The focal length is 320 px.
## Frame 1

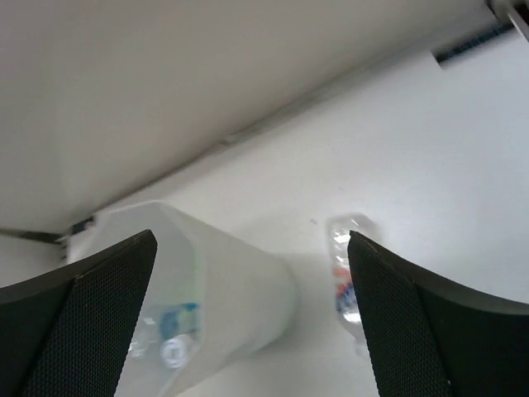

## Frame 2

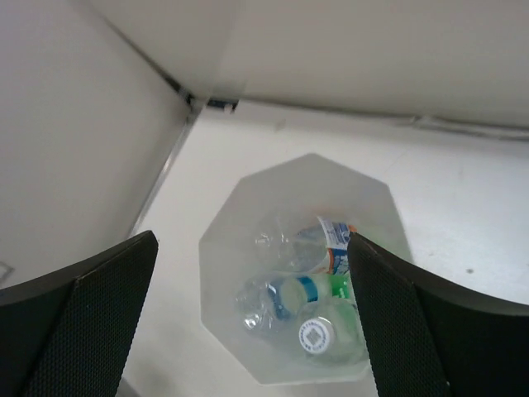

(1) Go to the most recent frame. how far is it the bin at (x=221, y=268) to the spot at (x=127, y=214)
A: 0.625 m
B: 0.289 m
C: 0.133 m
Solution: A
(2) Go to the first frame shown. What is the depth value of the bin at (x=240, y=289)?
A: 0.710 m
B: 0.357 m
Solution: B
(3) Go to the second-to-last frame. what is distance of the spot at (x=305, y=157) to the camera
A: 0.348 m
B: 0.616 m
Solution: B
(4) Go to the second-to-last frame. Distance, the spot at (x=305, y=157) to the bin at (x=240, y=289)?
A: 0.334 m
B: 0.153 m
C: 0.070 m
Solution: A
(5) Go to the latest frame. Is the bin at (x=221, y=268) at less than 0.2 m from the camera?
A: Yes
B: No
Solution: B
